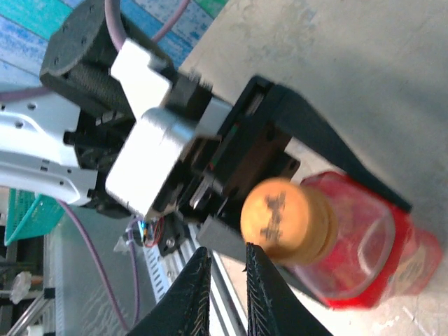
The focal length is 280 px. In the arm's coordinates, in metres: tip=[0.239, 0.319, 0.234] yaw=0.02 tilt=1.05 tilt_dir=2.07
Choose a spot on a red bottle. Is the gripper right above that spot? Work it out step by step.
Red bottle: at (353, 248)
Spot straight below the gripper: (295, 265)
Gap right in the image ≈ 0.030 m
Gap up in the image ≈ 0.005 m
Image right, in the arm's axes = (cos(yaw), sin(yaw)) = (cos(0.02), sin(0.02)) = (1.000, 0.020)
Image up, in the arm's axes = (-sin(yaw), cos(yaw)) = (-0.020, 1.000)
Move = gap right · image right + gap up · image up = 0.030 · (1.000, 0.020) + 0.005 · (-0.020, 1.000) = (0.030, 0.006) m
New position = tip + move = (0.239, 0.319) + (0.030, 0.006) = (0.269, 0.325) m
Length of the move = √(0.030² + 0.006²) = 0.031 m
Lined up (within 0.02 m)? 0.031 ≥ 0.02, so no
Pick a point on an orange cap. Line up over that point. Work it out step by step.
Orange cap: at (288, 218)
Spot straight below the gripper: (295, 265)
Gap right in the image ≈ 0.022 m (as if seen from straight overhead; perspective puts the point's pixel left of the landing spot)
Gap up in the image ≈ 0.013 m
Image right, in the arm's axes = (cos(yaw), sin(yaw)) = (cos(0.02), sin(0.02)) = (1.000, 0.020)
Image up, in the arm's axes = (-sin(yaw), cos(yaw)) = (-0.020, 1.000)
Move = gap right · image right + gap up · image up = 0.022 · (1.000, 0.020) + 0.013 · (-0.020, 1.000) = (0.022, 0.013) m
New position = tip + move = (0.239, 0.319) + (0.022, 0.013) = (0.261, 0.332) m
Length of the move = √(0.022² + 0.013²) = 0.026 m
Lined up before the move (within 0.02 m)? 0.026 ≥ 0.02, so no
